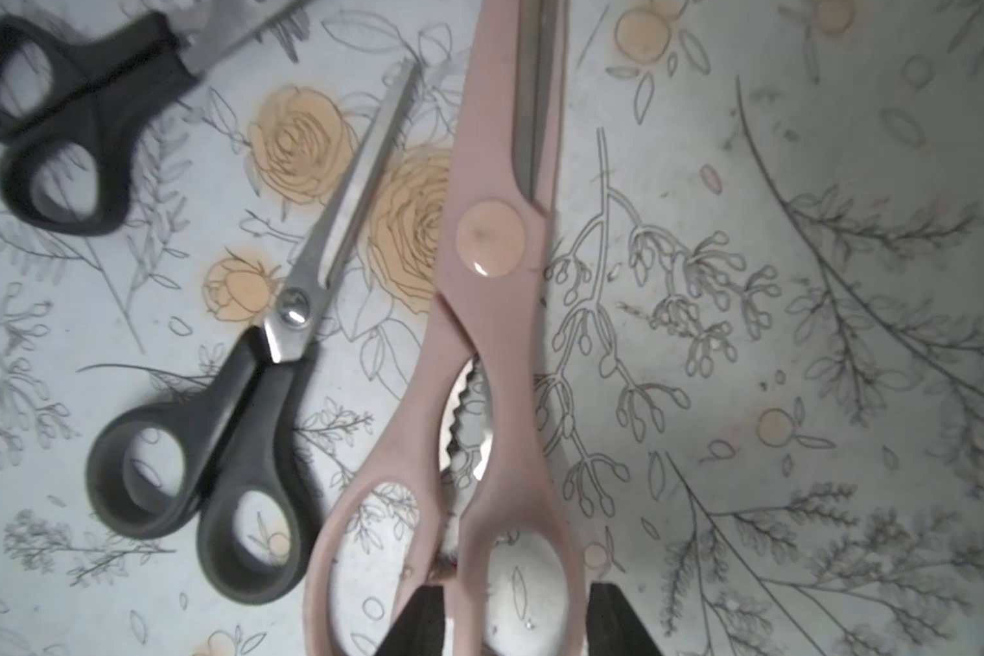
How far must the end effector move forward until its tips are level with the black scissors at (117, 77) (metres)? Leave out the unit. 0.064
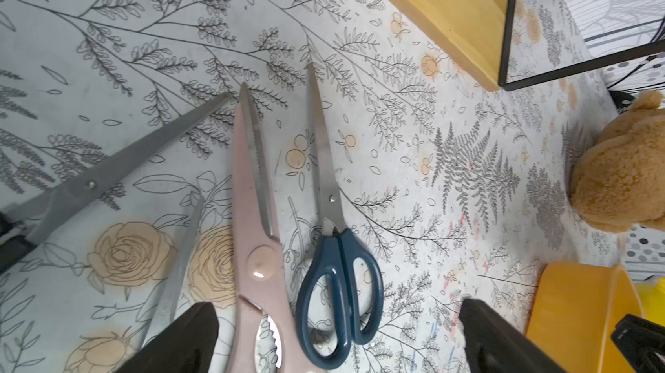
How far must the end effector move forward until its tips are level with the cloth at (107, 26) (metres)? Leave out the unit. 0.064
